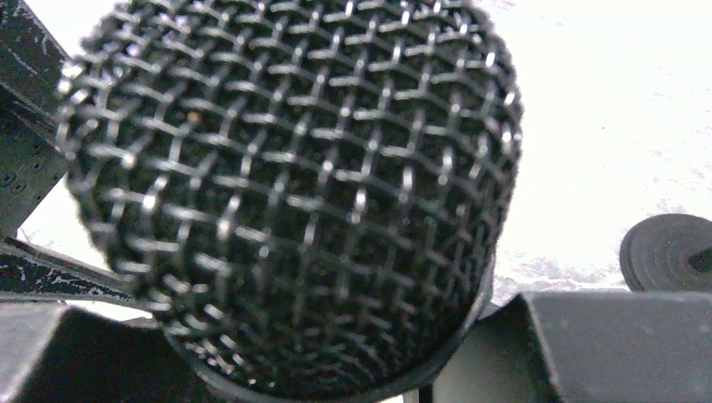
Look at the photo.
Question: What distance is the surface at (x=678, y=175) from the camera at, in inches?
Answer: 15.2 inches

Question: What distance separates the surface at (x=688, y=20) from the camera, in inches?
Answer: 17.4 inches

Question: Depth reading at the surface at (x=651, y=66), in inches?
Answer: 17.8 inches

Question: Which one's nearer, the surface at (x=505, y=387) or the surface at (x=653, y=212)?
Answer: The surface at (x=505, y=387)

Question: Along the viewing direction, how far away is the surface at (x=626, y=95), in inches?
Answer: 17.3 inches

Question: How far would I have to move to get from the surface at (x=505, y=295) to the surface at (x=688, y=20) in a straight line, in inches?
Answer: 16.4 inches

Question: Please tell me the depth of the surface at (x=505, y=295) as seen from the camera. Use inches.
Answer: 13.9 inches

